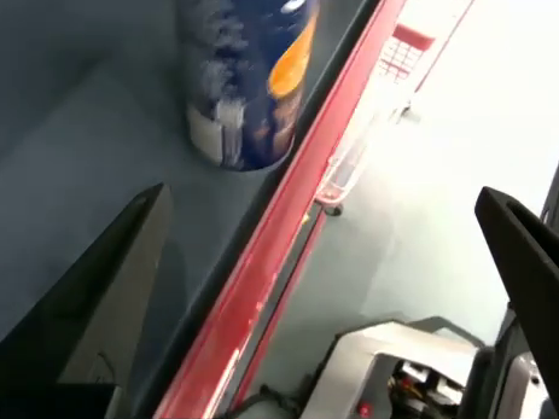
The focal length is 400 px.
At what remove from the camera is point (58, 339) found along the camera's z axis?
0.072 metres

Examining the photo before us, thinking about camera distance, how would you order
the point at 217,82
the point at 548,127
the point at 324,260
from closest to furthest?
the point at 217,82
the point at 324,260
the point at 548,127

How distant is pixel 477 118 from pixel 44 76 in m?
1.550

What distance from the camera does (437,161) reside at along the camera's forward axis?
1395 millimetres

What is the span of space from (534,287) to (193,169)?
0.621 ft

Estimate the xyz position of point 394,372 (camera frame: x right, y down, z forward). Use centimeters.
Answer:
(27.6, 39.2, 92.9)

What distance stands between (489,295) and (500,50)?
3.485 feet

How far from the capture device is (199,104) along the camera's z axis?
0.663 feet

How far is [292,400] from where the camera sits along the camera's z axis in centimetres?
99.9

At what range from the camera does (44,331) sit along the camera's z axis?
7.3 centimetres

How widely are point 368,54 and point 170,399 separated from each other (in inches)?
11.18

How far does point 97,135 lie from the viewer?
24.5 cm

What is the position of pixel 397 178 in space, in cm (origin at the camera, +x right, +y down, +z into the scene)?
(41.0, -10.7, 135.5)

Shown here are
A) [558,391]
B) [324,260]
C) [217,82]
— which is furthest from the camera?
[324,260]

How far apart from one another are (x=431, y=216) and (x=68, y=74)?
1.229 meters

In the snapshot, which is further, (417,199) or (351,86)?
(417,199)

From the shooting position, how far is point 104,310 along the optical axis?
81 mm

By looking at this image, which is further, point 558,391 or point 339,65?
point 339,65

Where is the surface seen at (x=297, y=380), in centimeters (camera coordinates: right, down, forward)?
(4.9, 45.1, 102.8)

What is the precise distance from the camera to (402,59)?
2.162ft

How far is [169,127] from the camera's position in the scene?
252 millimetres

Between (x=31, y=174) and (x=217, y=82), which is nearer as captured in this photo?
(x=217, y=82)

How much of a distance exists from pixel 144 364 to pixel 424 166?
1344 mm
